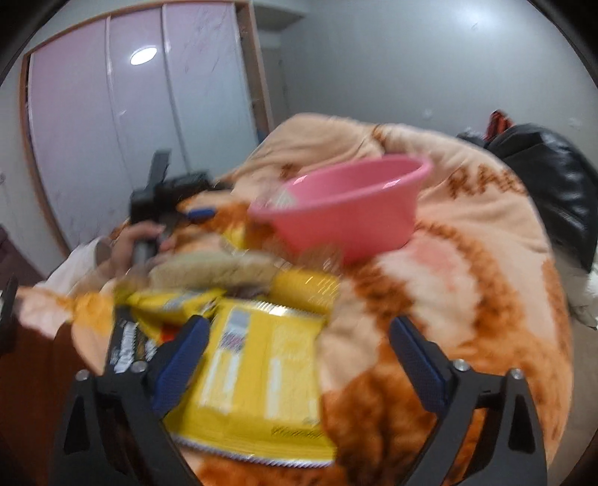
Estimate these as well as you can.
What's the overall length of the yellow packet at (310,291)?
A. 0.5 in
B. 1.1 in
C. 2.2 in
C.
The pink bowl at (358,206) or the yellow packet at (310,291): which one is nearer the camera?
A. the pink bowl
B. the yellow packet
B.
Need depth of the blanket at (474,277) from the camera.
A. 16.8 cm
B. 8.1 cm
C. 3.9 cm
A.
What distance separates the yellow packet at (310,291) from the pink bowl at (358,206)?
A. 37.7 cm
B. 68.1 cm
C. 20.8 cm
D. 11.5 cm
D.
